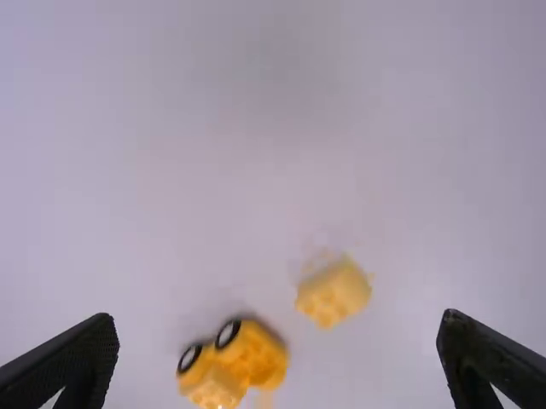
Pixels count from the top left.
Prompt: What lateral and vertical jog brings the TCP onto the line toward the car (centimetres)? Answer in a sentence.
Response: Along its own axes, the gripper should go toward the car by 2.1 centimetres to the left and 14.5 centimetres down.

Prompt: How far ahead of the fingertips is the car, measured along the gripper's pointing direction (centimetres)? Answer in a sentence.
Response: In the gripper's forward direction, the gap from the tips to the car measures 11.8 centimetres.

Prompt: Approach-axis distance from fingertips to the block, please. Give it in centimetres. Answer in a sentence.
Response: Depth-wise, along the approach, the block lies in front of the fingers by 11.7 centimetres.

Prompt: Could you tell me how far to the left or right the block is from the fingers (centimetres)? Answer in a sentence.
Response: The side offset from the fingertips to the block works out to 4.2 centimetres to the right.

